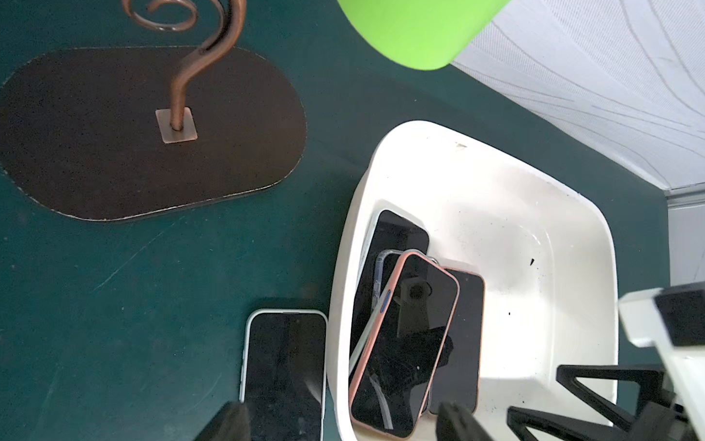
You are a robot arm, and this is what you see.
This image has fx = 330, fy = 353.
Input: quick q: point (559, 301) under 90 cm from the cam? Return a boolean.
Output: True
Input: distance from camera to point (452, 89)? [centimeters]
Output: 42.9 cm
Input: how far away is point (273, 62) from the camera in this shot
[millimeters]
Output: 318 mm
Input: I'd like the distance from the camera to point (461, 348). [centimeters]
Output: 35.5 cm
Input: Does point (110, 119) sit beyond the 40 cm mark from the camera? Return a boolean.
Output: False
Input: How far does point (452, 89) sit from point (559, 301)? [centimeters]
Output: 29.4 cm
